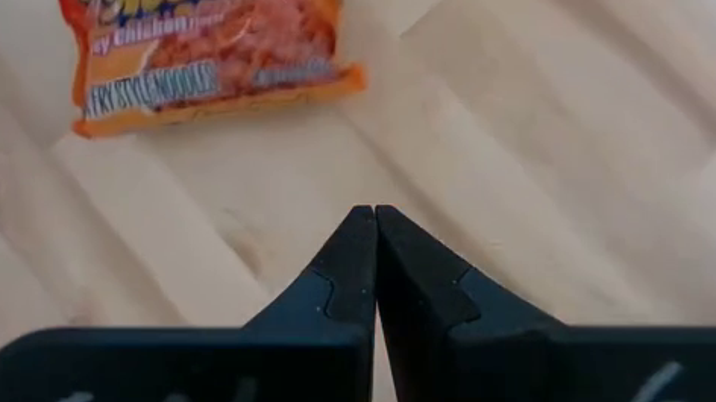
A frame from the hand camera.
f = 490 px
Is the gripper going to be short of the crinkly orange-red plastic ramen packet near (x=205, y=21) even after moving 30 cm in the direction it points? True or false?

False

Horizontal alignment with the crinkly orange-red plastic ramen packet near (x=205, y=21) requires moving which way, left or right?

Left

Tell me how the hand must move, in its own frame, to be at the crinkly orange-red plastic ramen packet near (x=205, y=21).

Left 7.0 cm, up 2.7 cm, forward 13.7 cm

